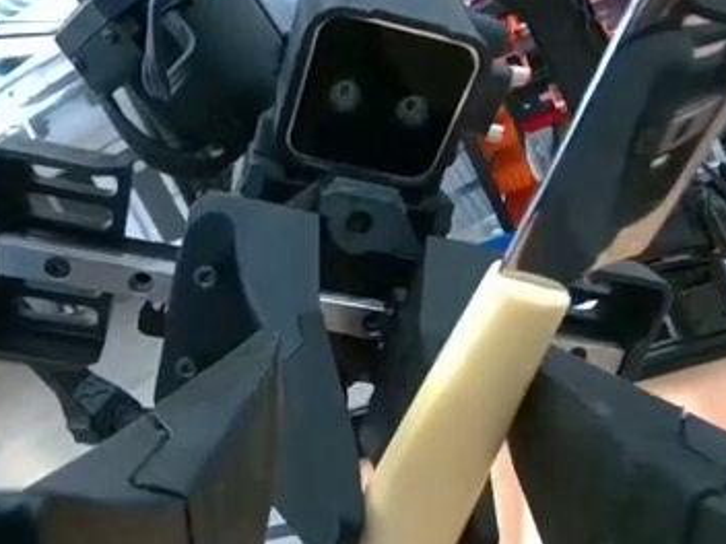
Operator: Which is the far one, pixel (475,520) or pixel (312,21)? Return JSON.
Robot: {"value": "pixel (312,21)"}
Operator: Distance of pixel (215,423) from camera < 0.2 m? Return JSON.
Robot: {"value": true}
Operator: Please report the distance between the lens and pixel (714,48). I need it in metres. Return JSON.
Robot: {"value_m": 0.07}
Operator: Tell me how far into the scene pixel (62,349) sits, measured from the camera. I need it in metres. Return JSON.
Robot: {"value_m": 0.17}
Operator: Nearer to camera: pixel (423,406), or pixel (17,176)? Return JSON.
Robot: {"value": "pixel (423,406)"}
